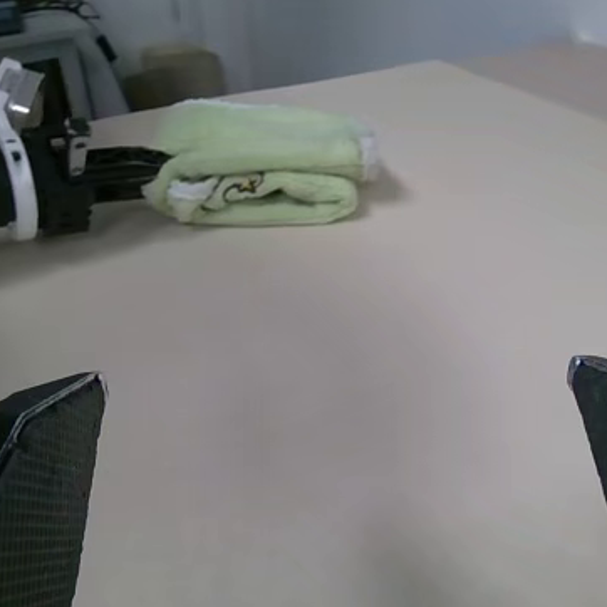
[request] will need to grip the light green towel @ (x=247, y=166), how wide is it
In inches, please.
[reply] 5.2 inches
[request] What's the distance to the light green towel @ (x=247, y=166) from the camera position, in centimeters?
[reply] 42.5 centimeters
